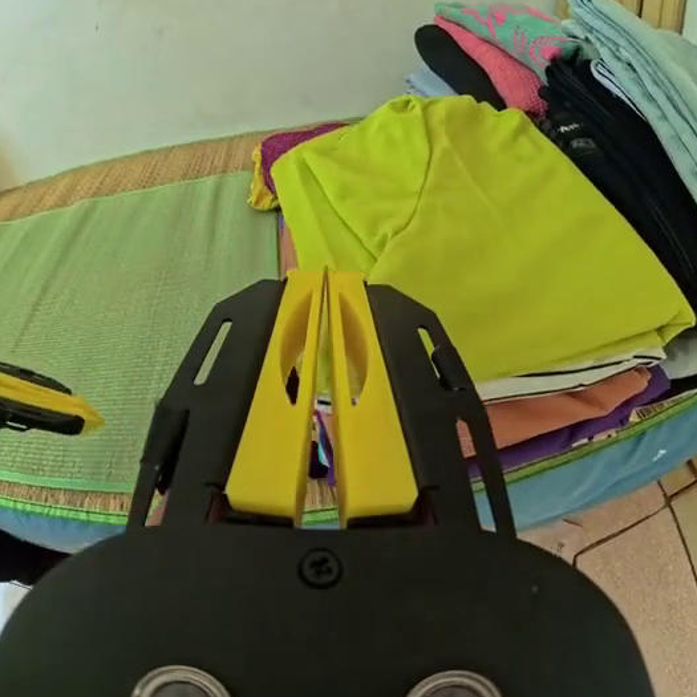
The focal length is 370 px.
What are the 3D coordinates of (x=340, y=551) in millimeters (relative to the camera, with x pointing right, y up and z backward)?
(-1, -31, -53)

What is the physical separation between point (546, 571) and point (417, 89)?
37.93 inches

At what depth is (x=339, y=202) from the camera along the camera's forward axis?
33.2 centimetres

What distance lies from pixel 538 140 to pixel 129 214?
82.0 centimetres

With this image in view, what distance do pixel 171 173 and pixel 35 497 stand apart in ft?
2.62

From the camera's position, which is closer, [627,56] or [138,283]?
[627,56]

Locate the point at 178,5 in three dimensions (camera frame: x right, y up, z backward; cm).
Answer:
(-41.4, 81.9, -59.7)

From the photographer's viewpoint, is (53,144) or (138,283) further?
(53,144)

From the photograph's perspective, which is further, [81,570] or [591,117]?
[591,117]

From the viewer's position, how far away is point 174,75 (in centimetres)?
74.5

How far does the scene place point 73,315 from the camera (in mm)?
555

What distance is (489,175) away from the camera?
336mm

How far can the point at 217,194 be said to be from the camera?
74.5 centimetres

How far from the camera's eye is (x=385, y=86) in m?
0.87

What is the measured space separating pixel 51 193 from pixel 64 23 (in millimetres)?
493

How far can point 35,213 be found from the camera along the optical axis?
0.76m

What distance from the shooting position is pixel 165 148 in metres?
0.90

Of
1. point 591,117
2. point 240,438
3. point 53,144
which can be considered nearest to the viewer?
point 240,438

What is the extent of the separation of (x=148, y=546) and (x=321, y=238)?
0.30 m

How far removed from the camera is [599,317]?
9.90 inches

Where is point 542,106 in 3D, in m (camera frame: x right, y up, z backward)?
(0.338, 0.388, -0.495)

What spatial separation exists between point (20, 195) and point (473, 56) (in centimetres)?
134.0

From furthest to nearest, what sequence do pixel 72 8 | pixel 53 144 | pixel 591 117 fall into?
pixel 53 144 > pixel 72 8 > pixel 591 117
